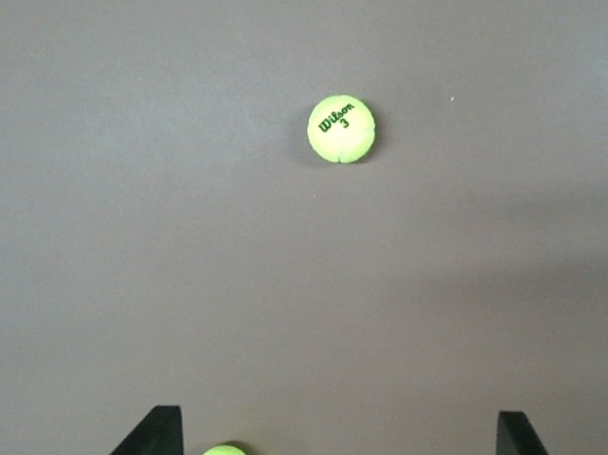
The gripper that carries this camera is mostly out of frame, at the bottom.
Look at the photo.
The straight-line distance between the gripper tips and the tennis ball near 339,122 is 0.401 m.
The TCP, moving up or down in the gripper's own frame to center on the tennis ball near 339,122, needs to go 0.144 m up.
